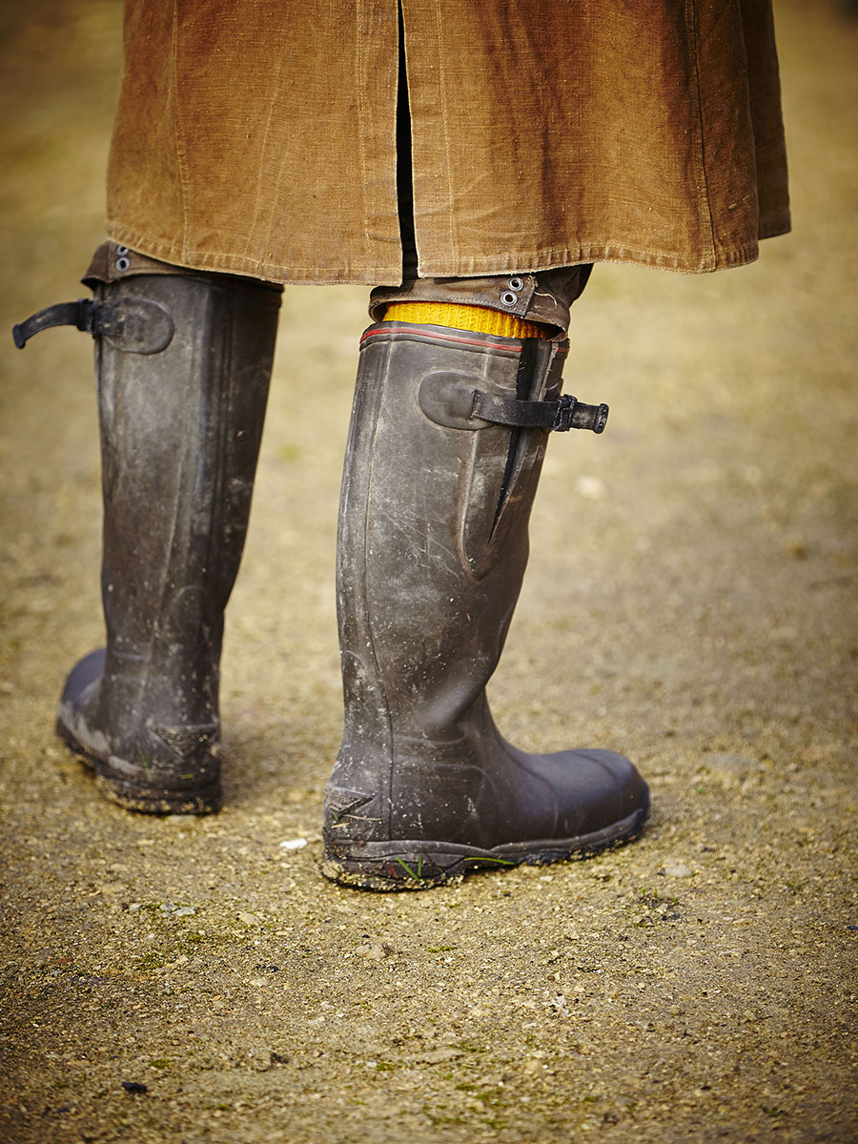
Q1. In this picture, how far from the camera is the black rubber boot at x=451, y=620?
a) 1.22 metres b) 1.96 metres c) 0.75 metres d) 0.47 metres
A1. a

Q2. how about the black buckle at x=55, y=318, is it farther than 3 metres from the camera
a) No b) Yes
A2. a

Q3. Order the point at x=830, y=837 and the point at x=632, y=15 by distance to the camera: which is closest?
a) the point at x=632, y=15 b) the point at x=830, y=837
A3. a

